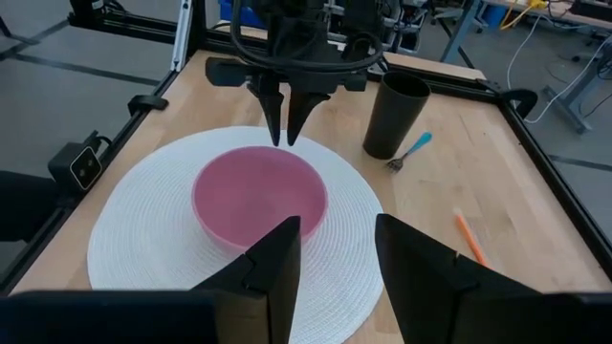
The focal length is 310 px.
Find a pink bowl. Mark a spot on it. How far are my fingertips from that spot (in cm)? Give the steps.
Where the fingertips would meet: at (336, 225), depth ~ 10.9 cm
Pink bowl: at (258, 195), depth ~ 40.1 cm
Ahead = object depth - fingertip depth = 40.1 - 10.9 = 29.2 cm
Right of the fingertips ~ -7.2 cm
Down from the fingertips ~ 1.0 cm
Straight-line distance = sqrt(ahead**2 + right**2 + down**2) = sqrt(29.2**2 + (-7.2)**2 + 1.0**2) = 30.1 cm
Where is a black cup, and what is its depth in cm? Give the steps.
Location: (397, 114)
Edges: (371, 156), (411, 75)
Apparent size = sqrt((411 - 371)**2 + (156 - 75)**2) = 90 px
Physical size ~ 14.3 cm
Distance = focal length * physical size / apparent size = 310 * 14.3 / 90 = 49.3 cm
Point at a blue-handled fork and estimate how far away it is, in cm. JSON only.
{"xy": [411, 151], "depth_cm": 55.3}
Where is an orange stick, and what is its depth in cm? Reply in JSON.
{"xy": [467, 234], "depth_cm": 43.9}
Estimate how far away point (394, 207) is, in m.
0.458
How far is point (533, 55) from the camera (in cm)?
343.9
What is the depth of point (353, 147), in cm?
54.1
